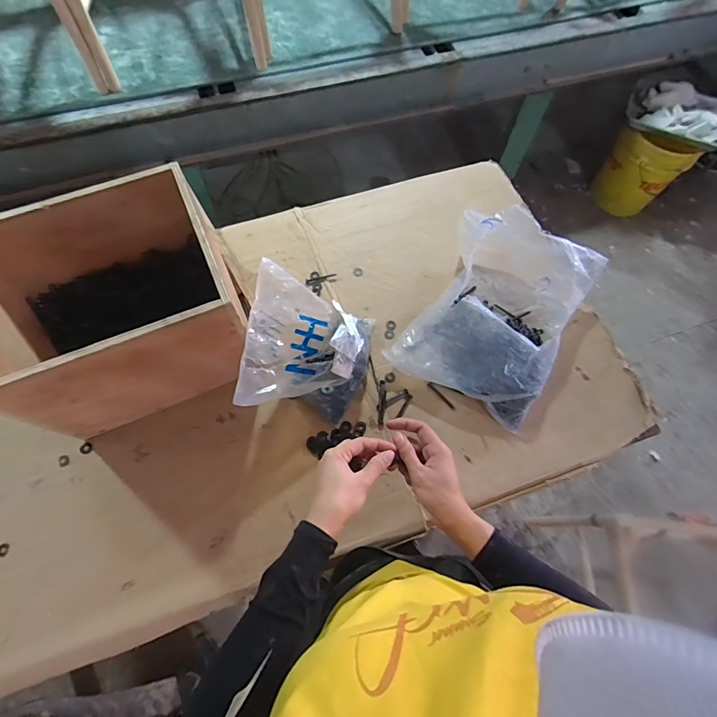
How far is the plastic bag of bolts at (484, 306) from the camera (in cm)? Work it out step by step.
Edge pixels: (524, 207), (425, 381)
Actual span: about 34.6 cm
Span in pixels = sqrt((524 - 425)^2 + (381 - 207)^2) = 200 px
Focal length: about 400 px
Distance from the camera = focal length * actual span / span in pixels = 400 * 34.6 / 200 = 69.2 cm
